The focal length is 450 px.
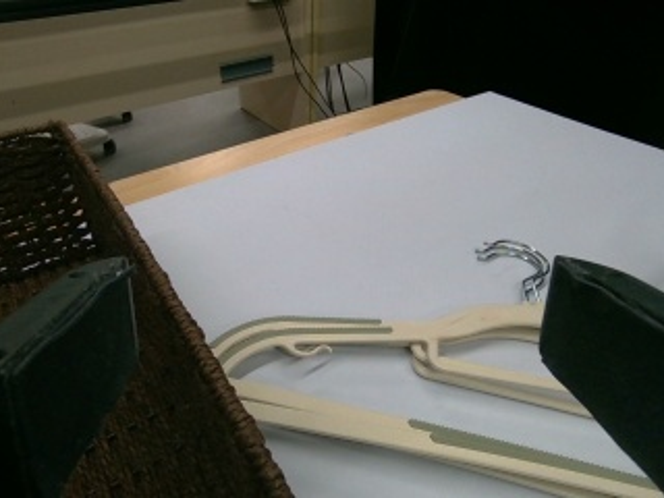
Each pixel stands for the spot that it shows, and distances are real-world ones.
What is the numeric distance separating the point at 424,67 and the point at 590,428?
1366mm

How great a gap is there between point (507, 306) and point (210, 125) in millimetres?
1979

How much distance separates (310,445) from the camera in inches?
10.04

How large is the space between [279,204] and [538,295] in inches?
9.60

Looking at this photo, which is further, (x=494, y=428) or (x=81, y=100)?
(x=81, y=100)

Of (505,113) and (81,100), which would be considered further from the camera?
(81,100)

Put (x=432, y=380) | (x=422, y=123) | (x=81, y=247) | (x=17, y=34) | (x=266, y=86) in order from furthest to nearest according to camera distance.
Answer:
1. (x=266, y=86)
2. (x=17, y=34)
3. (x=422, y=123)
4. (x=81, y=247)
5. (x=432, y=380)

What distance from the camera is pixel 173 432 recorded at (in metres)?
0.25

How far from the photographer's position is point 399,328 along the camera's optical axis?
0.32 metres

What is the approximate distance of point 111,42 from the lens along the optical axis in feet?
4.17

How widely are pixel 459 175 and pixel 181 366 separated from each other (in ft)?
1.32

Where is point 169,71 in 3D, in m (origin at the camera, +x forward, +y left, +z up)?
(1.423, 0.531, 0.579)

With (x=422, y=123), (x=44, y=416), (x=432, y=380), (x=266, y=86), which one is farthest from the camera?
(x=266, y=86)

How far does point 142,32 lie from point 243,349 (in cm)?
134.3

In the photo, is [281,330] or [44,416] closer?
[44,416]

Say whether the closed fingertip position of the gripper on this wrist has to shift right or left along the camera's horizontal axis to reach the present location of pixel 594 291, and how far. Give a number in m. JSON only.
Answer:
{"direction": "right", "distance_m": 0.047}

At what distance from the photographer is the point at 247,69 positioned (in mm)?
1591

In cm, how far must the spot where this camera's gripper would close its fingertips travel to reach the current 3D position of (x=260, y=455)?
5.5

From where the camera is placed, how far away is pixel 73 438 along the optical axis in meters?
0.07

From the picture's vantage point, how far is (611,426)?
0.271 ft

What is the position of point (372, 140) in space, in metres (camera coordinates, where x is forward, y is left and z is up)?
(0.576, -0.050, 0.138)

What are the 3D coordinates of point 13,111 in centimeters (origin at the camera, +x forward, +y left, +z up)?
(119.8, 90.7, 39.4)

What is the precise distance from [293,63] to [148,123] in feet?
2.75

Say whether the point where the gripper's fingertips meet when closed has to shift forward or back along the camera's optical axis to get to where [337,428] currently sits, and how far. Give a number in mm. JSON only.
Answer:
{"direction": "forward", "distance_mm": 147}

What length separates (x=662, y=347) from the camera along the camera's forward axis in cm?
7.2

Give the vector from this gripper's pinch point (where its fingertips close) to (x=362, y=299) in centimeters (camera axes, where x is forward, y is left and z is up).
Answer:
(23.5, -2.3, -3.2)

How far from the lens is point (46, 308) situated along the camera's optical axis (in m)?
0.07
